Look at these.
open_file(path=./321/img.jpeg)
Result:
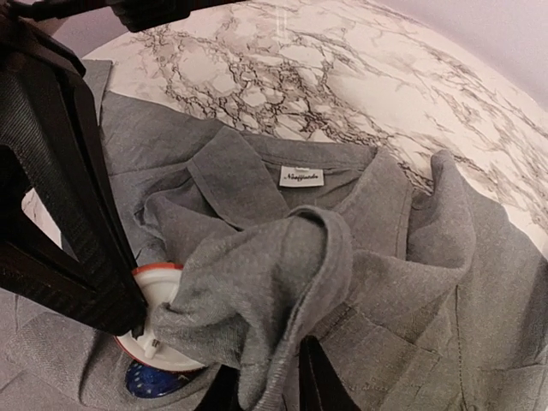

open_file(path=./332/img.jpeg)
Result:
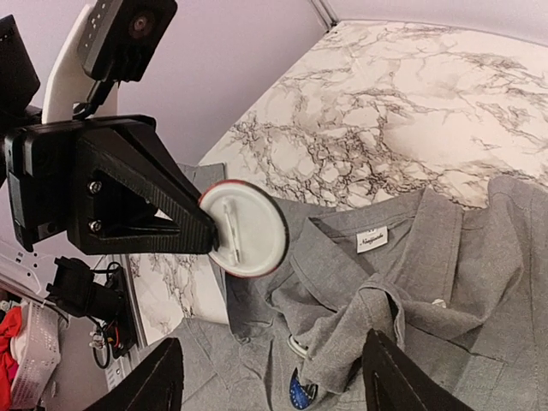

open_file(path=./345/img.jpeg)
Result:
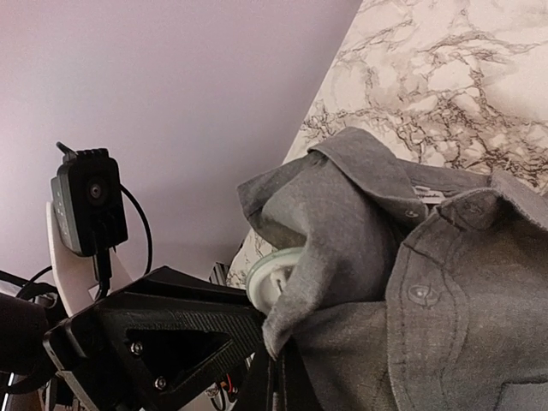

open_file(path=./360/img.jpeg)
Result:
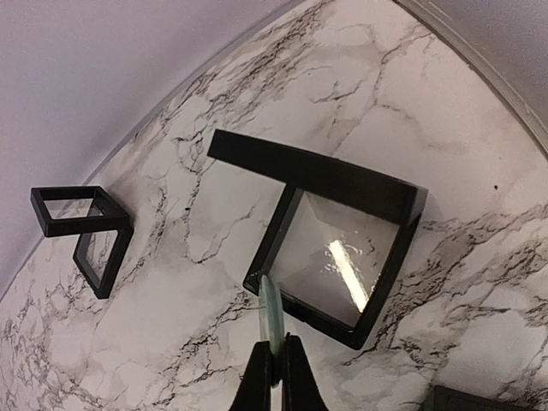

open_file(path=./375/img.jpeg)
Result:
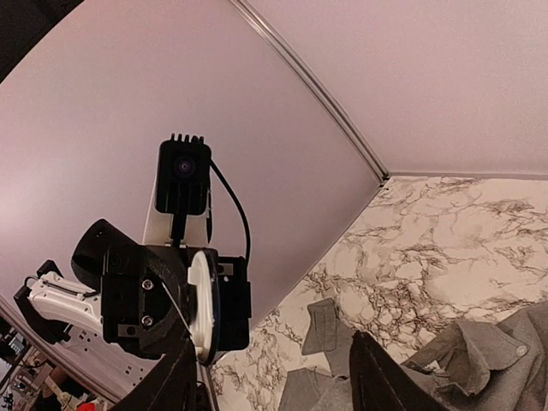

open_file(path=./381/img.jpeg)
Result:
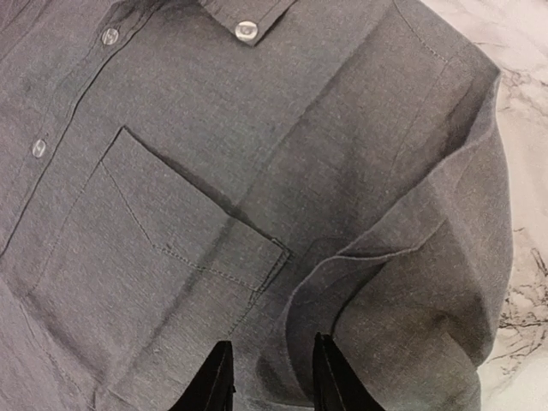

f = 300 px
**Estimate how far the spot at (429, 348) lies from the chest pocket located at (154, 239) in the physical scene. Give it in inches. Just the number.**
5.2

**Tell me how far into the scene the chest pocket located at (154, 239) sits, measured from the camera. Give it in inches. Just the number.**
5.3

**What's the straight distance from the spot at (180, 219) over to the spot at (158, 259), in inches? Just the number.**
0.9

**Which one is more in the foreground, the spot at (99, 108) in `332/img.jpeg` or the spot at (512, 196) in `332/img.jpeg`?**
spot at (99, 108) in `332/img.jpeg`

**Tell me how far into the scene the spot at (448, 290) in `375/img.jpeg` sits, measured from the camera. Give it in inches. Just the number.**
14.8

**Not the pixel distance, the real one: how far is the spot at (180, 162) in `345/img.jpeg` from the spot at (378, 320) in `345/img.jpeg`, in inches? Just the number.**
19.8

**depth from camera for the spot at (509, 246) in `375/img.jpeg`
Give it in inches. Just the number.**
13.2

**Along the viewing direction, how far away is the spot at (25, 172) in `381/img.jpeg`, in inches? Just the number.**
6.0

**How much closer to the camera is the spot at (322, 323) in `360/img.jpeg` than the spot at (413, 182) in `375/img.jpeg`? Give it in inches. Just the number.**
20.7

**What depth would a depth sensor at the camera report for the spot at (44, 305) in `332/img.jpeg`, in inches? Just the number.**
23.5

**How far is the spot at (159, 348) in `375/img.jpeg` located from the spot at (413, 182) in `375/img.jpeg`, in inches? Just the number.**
26.6

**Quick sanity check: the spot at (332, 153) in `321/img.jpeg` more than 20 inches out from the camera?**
nope

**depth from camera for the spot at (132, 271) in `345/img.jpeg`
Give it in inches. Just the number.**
24.7

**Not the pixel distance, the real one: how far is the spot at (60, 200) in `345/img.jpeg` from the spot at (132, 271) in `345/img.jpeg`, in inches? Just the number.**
22.4

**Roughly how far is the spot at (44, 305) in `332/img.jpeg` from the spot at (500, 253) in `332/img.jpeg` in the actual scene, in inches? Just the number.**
35.6

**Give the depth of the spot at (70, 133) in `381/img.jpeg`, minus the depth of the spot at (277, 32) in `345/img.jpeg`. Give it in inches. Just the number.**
-13.7

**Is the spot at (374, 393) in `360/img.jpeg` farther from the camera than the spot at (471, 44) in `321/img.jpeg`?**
nope

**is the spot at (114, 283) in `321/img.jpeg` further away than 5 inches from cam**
nope

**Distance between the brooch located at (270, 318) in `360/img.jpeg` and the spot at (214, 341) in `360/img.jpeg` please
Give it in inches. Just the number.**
3.7

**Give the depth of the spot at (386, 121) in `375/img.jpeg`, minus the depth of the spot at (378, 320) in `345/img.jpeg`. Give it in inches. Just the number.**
22.0

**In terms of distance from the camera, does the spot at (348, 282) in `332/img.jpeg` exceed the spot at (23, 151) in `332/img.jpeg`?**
yep

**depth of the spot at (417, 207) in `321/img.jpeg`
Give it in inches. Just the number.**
8.2

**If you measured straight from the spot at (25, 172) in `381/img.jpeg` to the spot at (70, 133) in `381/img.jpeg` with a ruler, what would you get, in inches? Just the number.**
1.9

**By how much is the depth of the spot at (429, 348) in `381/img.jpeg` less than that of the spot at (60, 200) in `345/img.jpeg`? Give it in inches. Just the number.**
1.0

